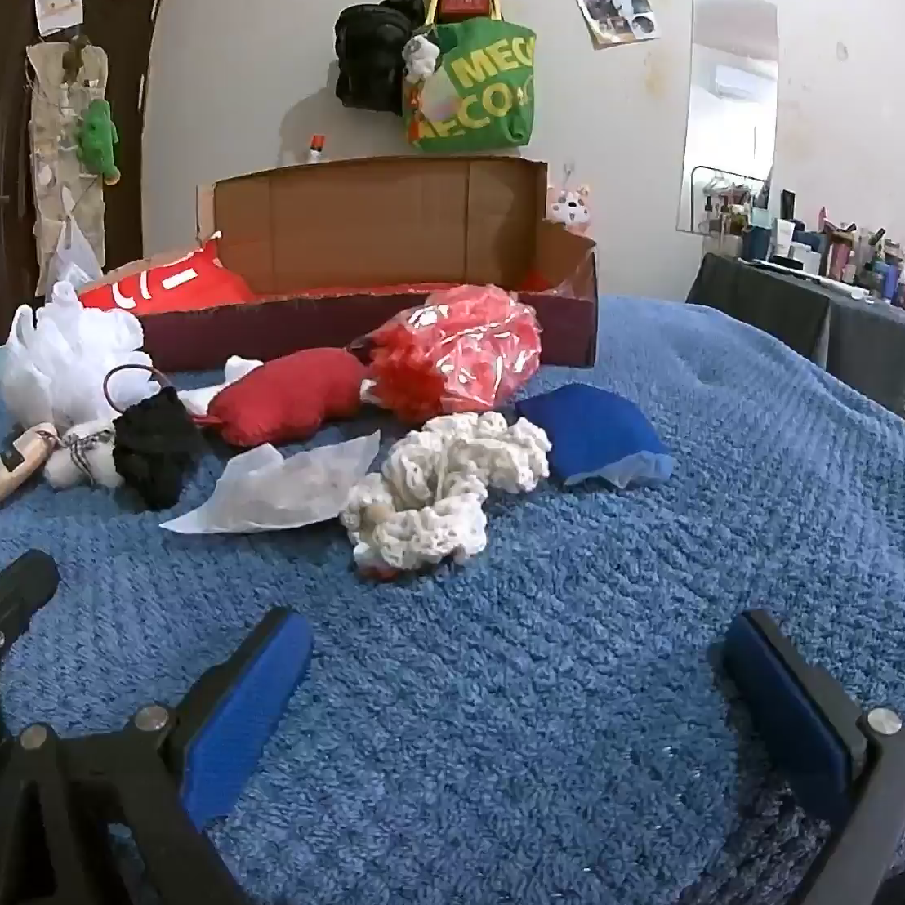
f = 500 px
Question: How far into the scene is the crumpled white wrapper, counting from the camera?
Answer: 13.7 cm

Question: how far away is the crumpled white wrapper near x=279, y=493 from the open cardboard box near x=385, y=232
Answer: 40.7 cm

Question: What gripper opening do I need for the red bagged puff?
Answer: 7.0 cm

